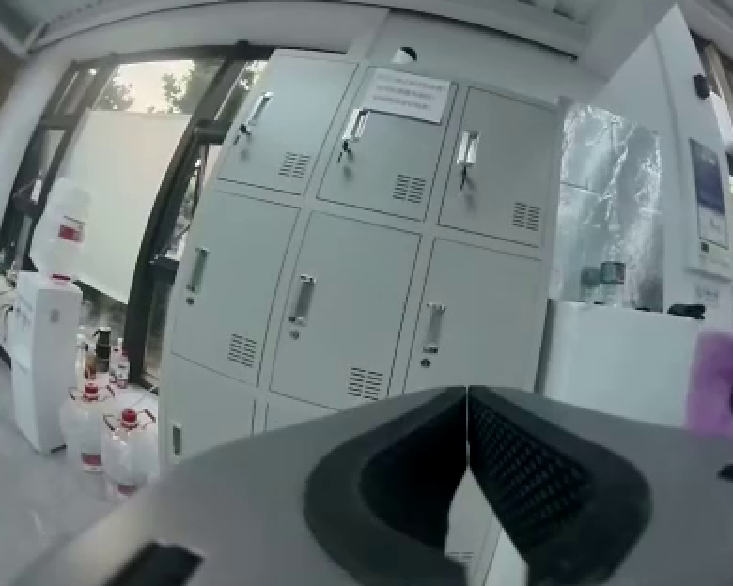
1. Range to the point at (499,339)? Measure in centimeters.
approx. 58.2 cm
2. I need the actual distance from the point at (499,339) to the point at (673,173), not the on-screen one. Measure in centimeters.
approx. 152.0 cm
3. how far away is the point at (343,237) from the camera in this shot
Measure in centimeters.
approx. 64.6 cm
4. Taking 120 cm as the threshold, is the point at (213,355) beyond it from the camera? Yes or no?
no
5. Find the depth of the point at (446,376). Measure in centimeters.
approx. 60.0 cm
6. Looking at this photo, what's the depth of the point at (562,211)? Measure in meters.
approx. 0.612 m
